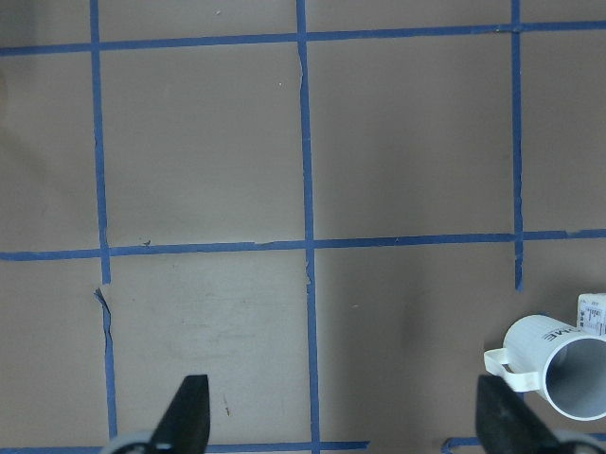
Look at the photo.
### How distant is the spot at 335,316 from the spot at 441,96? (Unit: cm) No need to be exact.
28 centimeters or so.

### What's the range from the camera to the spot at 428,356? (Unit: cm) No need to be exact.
Close to 51 centimeters.

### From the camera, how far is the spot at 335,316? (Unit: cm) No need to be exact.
Approximately 51 centimeters.

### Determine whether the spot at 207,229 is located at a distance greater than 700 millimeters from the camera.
Nope

